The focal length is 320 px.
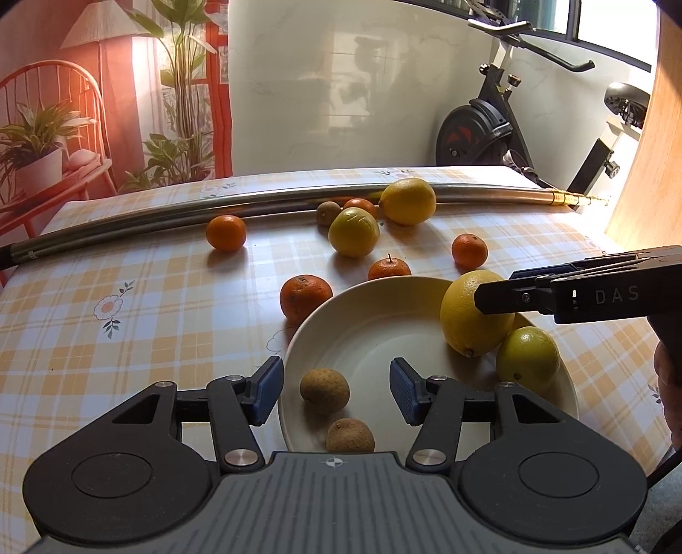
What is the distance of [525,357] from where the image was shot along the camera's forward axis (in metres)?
0.169

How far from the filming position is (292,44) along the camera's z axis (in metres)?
1.030

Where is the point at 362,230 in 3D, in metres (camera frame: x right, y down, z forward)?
(0.024, -0.051, 0.280)

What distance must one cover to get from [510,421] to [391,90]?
157.1cm

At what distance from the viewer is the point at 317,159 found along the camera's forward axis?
4.695 feet

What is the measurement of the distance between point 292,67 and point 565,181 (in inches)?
48.46

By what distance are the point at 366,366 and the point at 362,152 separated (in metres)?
1.462

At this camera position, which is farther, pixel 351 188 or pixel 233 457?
pixel 351 188

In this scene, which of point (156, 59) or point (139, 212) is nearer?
point (139, 212)

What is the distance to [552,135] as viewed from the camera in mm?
1014

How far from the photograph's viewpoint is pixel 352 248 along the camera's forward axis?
0.287m

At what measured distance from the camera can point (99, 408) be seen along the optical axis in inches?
6.46

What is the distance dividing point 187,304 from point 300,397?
0.136 m

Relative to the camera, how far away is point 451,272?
0.983 ft

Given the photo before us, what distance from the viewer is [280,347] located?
22.2 centimetres

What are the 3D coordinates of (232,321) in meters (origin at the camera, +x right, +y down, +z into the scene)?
(-0.080, 0.026, 0.237)

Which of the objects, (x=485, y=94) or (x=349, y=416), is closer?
(x=349, y=416)

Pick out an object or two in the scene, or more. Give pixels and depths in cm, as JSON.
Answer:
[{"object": "greenish fruit", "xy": [527, 359], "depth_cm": 16.8}, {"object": "cream bowl", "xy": [362, 323], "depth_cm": 22.9}, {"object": "counter", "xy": [128, 340], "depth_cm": 21.2}]
